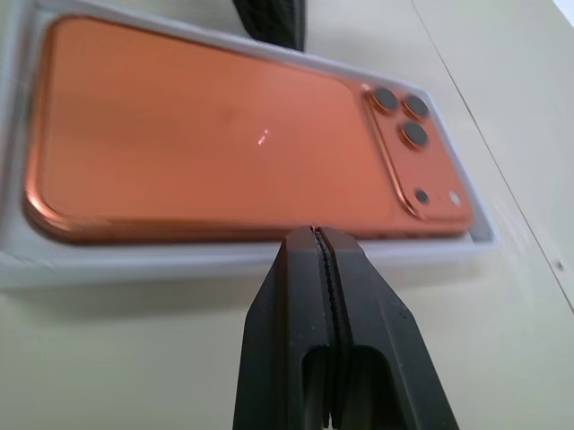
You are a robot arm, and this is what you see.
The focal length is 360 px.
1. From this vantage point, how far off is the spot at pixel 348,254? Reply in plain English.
The spot at pixel 348,254 sits about 7.5cm away.
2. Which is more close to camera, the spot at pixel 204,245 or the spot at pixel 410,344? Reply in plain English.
The spot at pixel 410,344, by the look of it.
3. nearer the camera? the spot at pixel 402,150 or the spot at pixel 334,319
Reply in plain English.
The spot at pixel 334,319 is closer to the camera.
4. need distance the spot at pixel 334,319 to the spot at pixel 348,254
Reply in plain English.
Somewhere around 1.7cm.
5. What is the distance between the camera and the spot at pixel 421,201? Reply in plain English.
It's 15.1cm away.
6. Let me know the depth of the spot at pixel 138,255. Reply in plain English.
9.6cm, roughly.
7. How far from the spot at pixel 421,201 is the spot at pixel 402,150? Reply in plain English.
They're about 2.5cm apart.
